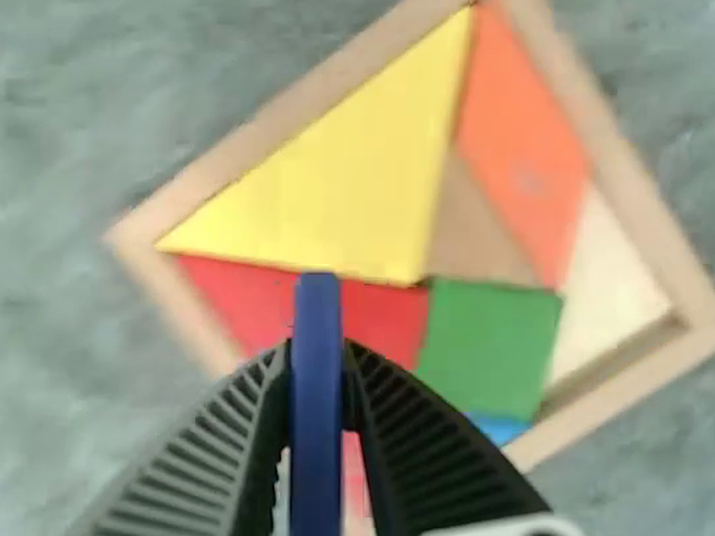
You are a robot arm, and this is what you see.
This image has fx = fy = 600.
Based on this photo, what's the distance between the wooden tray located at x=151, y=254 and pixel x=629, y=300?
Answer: Around 11.1 centimeters
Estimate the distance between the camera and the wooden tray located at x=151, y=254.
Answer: Around 13.8 centimeters
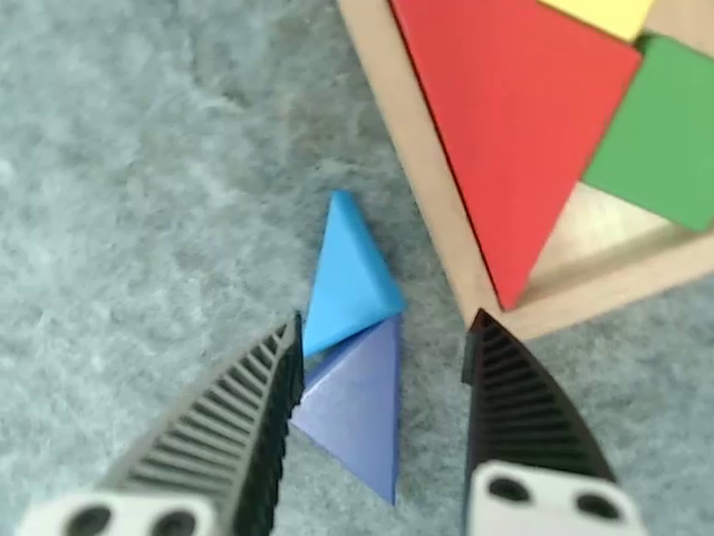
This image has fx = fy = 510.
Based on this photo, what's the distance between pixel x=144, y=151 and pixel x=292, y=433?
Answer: Around 8.6 centimeters
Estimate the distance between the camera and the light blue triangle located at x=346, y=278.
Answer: Around 12.3 centimeters
